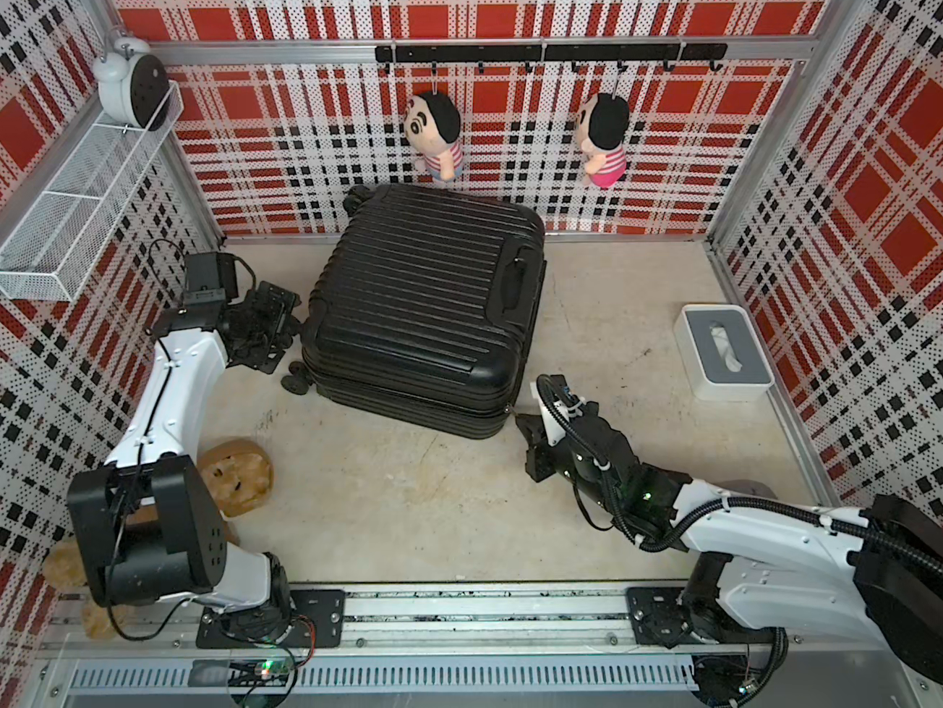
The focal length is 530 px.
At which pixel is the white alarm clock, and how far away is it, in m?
(134, 83), 0.795 m
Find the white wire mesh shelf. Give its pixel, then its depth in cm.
(56, 247), 70.5 cm
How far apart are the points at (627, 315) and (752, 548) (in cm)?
60.7
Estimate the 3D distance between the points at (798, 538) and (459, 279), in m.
0.560
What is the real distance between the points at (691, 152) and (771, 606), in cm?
84.9
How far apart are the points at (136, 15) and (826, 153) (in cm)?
120.2
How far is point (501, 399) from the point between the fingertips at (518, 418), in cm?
4.3
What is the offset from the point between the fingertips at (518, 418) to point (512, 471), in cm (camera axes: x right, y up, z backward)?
-0.4, -10.2, -5.3
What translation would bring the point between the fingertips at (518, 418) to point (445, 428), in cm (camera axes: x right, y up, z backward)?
-11.5, -3.3, -6.7
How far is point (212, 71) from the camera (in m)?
0.962
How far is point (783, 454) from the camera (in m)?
0.920
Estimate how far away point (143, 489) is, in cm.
45.0
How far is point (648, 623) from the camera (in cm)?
74.1
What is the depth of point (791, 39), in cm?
91.2
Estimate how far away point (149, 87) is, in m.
0.849
